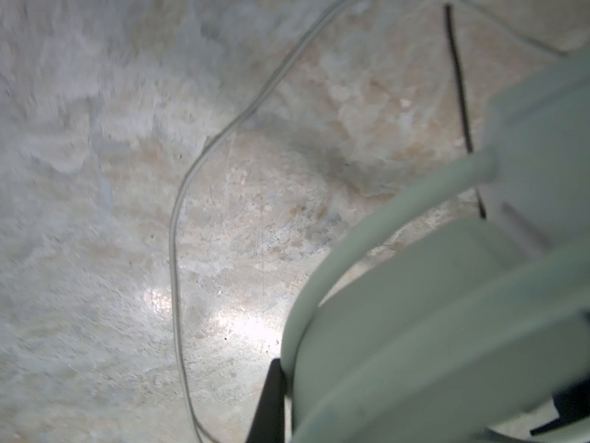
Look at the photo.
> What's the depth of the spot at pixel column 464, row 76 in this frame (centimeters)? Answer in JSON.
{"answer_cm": 18.6}
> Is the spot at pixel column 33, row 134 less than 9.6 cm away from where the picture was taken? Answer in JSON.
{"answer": false}
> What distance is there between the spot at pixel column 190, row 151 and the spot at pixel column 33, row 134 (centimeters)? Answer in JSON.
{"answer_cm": 9.8}
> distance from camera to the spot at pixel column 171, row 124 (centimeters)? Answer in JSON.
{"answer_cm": 16.7}
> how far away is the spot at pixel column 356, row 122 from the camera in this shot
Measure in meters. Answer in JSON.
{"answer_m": 0.183}
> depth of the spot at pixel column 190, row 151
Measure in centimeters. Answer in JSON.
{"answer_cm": 17.2}
